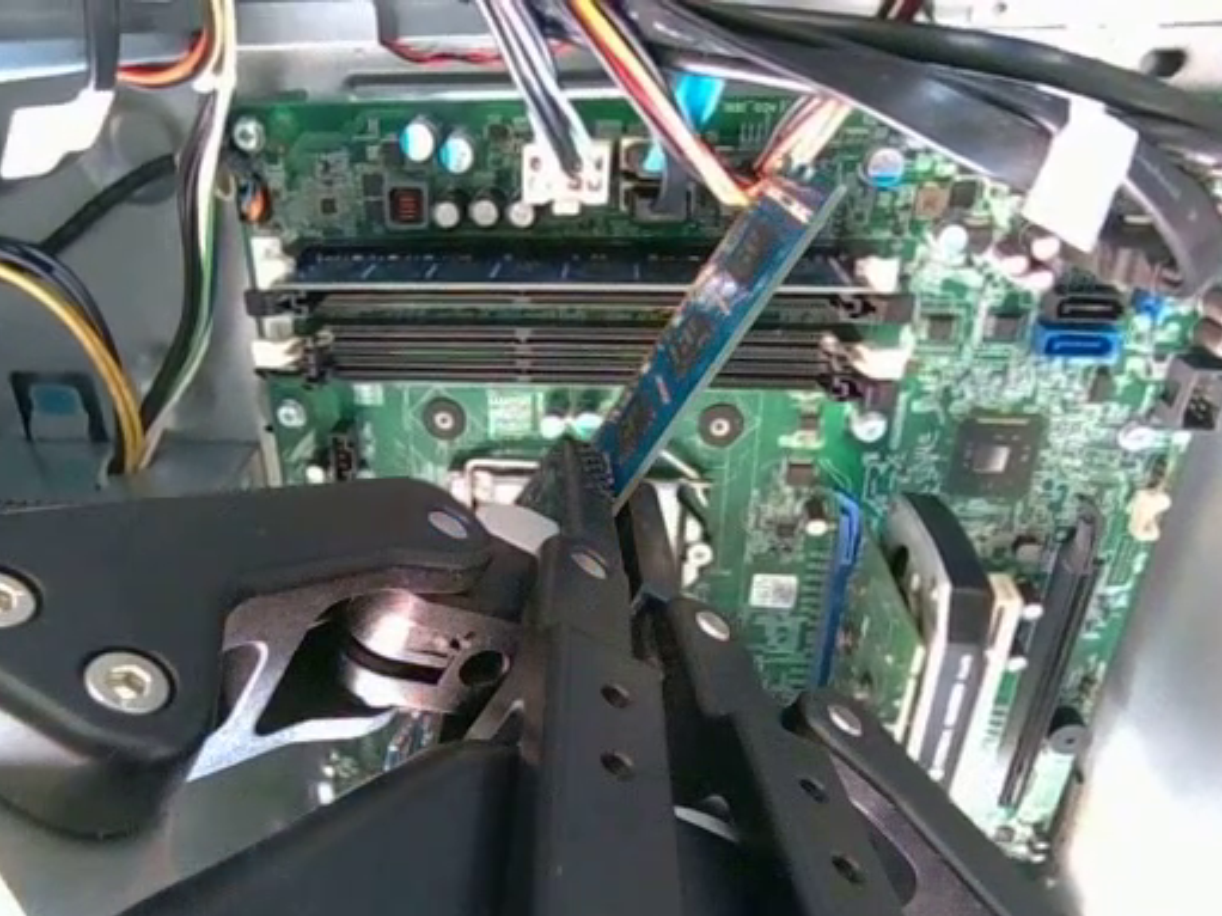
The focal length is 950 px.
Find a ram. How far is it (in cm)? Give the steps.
Pixel: (728, 314)
Edge pixels: (607, 462), (805, 187)
Size in the image = √((805 - 607)² + (462 - 187)²) = 339 px
Physical size ≈ 5.5 cm
Depth = focal length × physical size / size in the image = 950 × 5.5 / 339 = 15.4 cm
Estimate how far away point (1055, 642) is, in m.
0.264
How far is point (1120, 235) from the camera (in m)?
0.197
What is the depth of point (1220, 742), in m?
0.236
